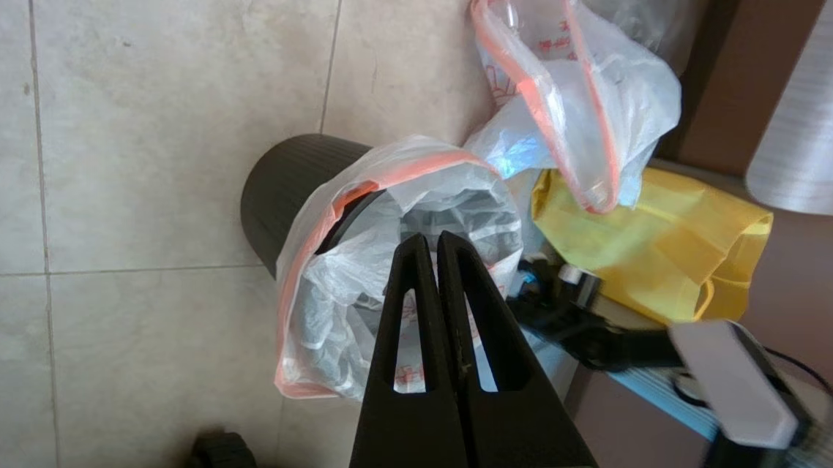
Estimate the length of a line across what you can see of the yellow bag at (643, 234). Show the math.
Physical size: about 23.8 cm
Edge pixels: (622, 303), (664, 171)
Apparent size = sqrt((664 - 622)^2 + (303 - 171)^2) = 139 px
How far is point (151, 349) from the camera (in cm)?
62.2
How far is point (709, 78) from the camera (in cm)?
86.0
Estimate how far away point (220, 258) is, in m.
0.627
